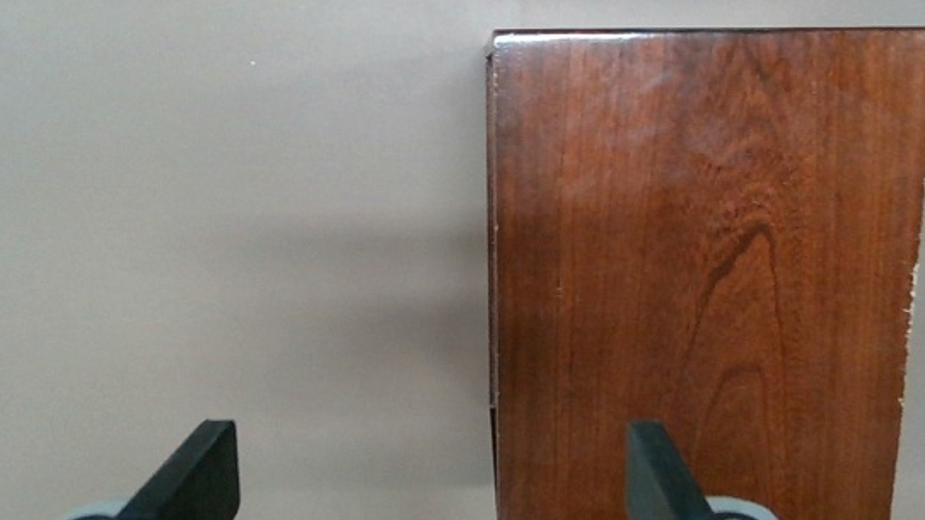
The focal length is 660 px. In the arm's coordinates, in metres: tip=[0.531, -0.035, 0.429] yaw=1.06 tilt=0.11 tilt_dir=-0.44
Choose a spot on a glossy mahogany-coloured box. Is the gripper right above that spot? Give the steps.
Glossy mahogany-coloured box: pixel (705, 195)
Going straight down, the gripper lands at: (459, 166)
Offset right in the image ≈ 0.147 m
Offset up in the image ≈ 0.014 m (measured parallel to the ground, though from here the point appears below the landing spot)
Image right, in the arm's axes = (cos(yaw), sin(yaw)) = (cos(1.06), sin(1.06)) = (0.489, 0.872)
Image up, in the arm's axes = (-sin(yaw), cos(yaw)) = (-0.872, 0.489)
Move = offset right × image right + offset up × image up = 0.147 × (0.489, 0.872) + 0.014 × (-0.872, 0.489) = (0.060, 0.135) m
Target = tip + move = (0.531, -0.035) + (0.060, 0.135) = (0.591, 0.100) m
Distance to move = √(0.060² + 0.135²) = 0.148 m
Lined up (within 0.02 m)? 0.148 ≥ 0.02, so no
